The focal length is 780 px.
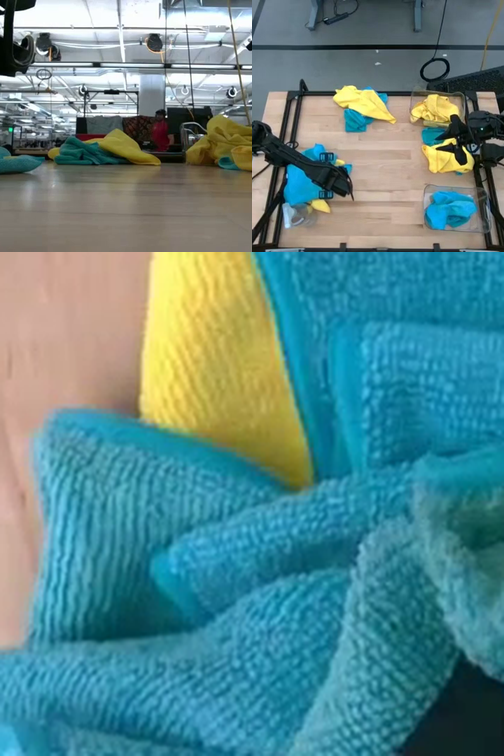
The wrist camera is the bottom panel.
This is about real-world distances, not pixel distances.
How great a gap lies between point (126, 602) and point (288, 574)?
0.04 m

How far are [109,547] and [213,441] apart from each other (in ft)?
0.09

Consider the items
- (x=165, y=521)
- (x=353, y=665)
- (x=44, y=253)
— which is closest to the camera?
(x=353, y=665)

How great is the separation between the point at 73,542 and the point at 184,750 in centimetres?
4.8

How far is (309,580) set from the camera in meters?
0.13

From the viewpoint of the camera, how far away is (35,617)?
17.0 centimetres

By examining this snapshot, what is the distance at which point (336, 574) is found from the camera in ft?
0.42

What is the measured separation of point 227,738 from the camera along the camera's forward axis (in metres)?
0.13

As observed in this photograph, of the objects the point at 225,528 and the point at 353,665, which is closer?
the point at 353,665

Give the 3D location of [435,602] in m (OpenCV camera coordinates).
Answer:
(0.024, 0.013, 0.101)

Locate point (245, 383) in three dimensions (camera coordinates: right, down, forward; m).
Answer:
(-0.001, -0.022, 0.149)

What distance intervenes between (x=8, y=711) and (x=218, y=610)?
46 mm

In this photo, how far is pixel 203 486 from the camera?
0.500 ft

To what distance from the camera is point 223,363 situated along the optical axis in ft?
0.49

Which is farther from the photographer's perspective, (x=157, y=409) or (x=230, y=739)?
(x=157, y=409)

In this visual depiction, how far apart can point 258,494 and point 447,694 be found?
2.85 inches

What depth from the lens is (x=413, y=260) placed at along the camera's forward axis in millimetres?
125

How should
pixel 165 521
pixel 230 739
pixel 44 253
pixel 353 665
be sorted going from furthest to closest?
pixel 44 253 > pixel 165 521 > pixel 230 739 > pixel 353 665

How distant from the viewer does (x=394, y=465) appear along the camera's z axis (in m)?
0.13

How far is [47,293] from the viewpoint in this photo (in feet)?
0.60

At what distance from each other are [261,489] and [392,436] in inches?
1.17

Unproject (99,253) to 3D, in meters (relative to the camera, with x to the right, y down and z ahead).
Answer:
(-0.029, -0.050, 0.173)

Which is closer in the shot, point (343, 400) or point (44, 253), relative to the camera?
point (343, 400)
